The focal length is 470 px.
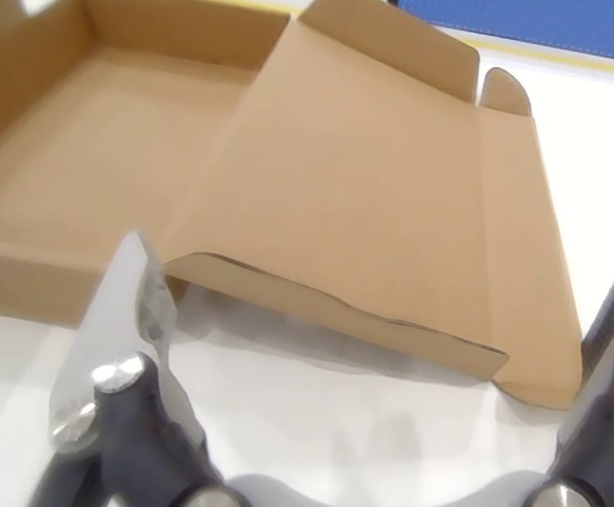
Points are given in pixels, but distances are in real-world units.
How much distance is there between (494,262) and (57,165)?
1.141 feet

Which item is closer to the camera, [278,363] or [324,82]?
[278,363]

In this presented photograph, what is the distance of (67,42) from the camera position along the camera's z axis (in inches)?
18.55

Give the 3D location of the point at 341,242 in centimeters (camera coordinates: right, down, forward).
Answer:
(2.0, -0.6, 29.7)

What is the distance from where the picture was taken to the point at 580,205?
384 millimetres

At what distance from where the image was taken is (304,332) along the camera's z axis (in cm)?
30.7

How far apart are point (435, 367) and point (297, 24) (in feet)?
1.09

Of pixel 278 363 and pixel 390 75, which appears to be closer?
pixel 278 363

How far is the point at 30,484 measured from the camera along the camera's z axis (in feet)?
0.85

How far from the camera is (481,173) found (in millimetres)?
388

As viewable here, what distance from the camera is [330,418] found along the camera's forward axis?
0.27 m

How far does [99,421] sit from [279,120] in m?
0.29

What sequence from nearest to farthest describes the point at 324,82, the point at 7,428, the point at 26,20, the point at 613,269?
the point at 7,428 → the point at 613,269 → the point at 324,82 → the point at 26,20

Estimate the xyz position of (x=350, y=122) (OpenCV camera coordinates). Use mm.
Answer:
(32, -103, 371)

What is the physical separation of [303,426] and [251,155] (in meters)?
0.17

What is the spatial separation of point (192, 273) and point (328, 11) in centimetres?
30.7

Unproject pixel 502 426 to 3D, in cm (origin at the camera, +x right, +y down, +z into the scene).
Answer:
(11.2, 10.2, 26.6)

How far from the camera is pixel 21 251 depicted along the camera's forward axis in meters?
0.27

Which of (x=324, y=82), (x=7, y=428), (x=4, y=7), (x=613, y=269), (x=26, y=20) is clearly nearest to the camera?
(x=7, y=428)

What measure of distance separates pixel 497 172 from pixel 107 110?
35.4 centimetres

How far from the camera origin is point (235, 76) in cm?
49.2

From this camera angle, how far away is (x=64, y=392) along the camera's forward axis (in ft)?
0.30

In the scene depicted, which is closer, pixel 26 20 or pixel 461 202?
pixel 461 202
